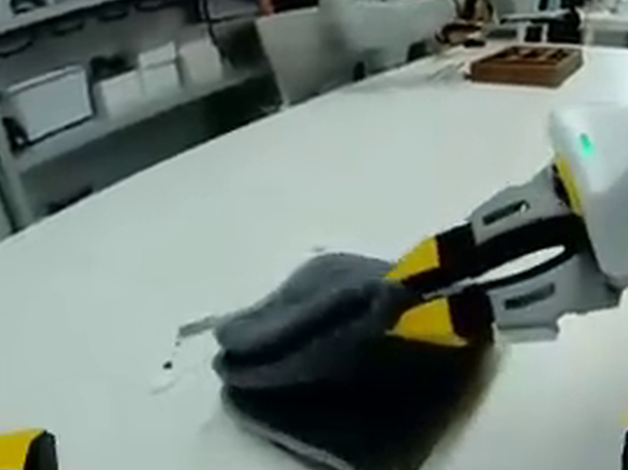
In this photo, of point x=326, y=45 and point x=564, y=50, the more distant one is point x=326, y=45.
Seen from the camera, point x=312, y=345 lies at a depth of 11.9 inches.
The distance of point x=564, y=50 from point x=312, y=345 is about 55.3 inches.
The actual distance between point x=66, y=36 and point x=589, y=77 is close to 96.4 inches.
